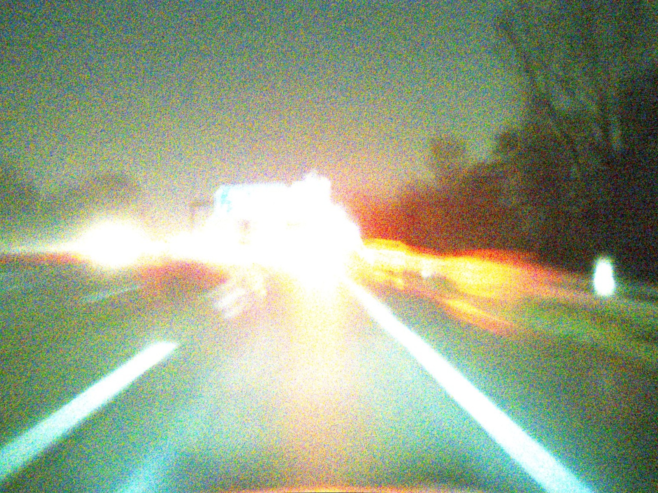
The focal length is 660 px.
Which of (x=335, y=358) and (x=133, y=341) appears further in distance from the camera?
(x=133, y=341)

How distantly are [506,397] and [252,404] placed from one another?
2568mm

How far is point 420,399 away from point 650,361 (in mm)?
4180

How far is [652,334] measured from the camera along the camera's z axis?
10.1 metres

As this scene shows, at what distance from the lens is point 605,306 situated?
1199cm

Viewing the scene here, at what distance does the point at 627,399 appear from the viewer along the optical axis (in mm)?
6752

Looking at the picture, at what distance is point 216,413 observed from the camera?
6.17 m

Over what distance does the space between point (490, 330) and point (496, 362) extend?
3.10 m

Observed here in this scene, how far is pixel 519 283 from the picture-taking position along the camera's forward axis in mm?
16711

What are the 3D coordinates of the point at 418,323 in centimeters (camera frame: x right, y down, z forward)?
(172, 140, 1273)

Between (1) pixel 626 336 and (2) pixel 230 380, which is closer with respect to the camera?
(2) pixel 230 380

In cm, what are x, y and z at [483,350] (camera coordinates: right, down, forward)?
(224, 144, 964)

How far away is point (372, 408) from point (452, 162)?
106 feet

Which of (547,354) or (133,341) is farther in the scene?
(133,341)

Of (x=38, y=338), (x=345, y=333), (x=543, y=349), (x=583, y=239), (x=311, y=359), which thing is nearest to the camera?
(x=311, y=359)

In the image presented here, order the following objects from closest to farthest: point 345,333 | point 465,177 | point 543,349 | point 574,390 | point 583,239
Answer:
point 574,390
point 543,349
point 345,333
point 465,177
point 583,239

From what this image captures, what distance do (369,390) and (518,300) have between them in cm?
1022

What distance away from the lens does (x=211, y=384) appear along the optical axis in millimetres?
7197

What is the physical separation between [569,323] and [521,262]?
670 cm

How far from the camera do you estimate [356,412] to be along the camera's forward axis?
618 centimetres

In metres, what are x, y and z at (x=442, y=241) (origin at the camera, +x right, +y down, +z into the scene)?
(6.42, -0.25, 37.51)

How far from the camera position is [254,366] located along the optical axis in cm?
830

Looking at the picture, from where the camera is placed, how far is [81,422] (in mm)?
5658
